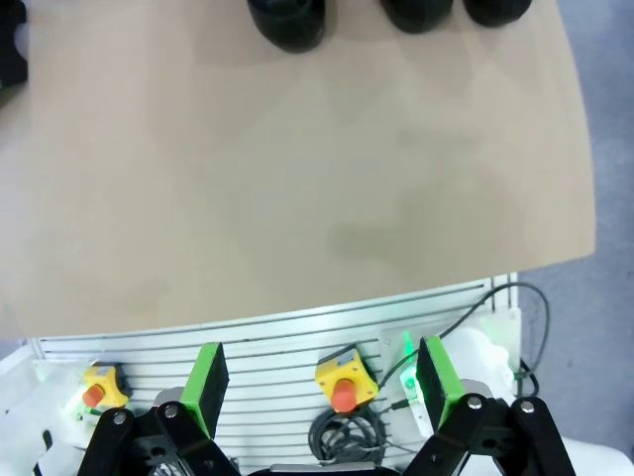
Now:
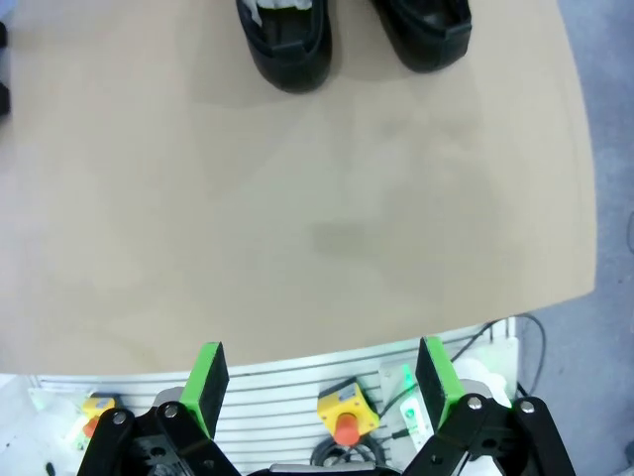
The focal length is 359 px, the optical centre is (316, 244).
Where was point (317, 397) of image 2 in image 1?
[316, 364]
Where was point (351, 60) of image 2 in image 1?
[345, 23]
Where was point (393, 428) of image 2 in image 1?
[393, 399]
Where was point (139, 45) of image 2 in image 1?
[149, 14]
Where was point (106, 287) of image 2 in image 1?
[110, 241]
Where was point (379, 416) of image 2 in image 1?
[379, 386]
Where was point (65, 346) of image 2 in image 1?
[68, 305]
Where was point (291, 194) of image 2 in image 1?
[288, 146]
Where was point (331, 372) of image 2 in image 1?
[330, 338]
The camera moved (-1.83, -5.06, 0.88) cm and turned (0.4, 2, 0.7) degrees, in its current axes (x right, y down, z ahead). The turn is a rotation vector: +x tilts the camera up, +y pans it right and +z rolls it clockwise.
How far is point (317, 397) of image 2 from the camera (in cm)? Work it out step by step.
Same point in image 1: (316, 364)
Lens distortion: too large to triangulate
Depth ≈ 57.2 cm
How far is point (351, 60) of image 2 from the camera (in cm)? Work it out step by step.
Same point in image 1: (345, 23)
Lens distortion: too large to triangulate
Depth ≈ 33.2 cm
